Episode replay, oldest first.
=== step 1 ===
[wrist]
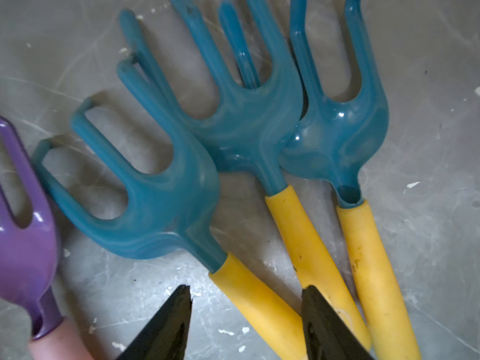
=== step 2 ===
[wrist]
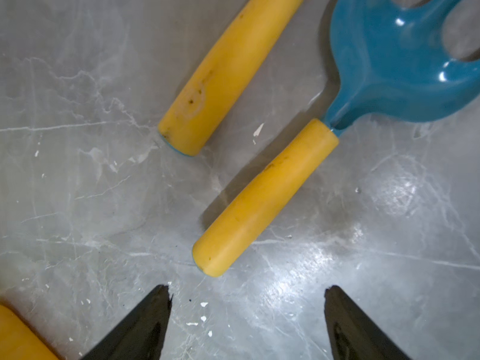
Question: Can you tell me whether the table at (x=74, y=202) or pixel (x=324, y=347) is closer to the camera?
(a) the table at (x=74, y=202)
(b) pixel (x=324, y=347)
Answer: b

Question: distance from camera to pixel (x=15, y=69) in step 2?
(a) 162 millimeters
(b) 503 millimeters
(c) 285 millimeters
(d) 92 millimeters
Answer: a

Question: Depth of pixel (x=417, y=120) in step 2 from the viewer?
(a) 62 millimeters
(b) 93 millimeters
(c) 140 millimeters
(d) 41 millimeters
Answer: b

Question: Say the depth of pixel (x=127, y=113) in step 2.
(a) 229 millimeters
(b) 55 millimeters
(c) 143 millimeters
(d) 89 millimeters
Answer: c

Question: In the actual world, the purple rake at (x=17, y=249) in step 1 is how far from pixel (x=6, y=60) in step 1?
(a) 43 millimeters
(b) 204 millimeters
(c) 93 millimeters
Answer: c

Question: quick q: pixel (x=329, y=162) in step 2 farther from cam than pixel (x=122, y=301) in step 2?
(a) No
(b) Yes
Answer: a

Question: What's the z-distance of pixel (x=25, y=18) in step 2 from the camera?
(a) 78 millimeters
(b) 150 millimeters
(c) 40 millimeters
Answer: b

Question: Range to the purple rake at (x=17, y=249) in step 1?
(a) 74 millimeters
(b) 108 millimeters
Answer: b

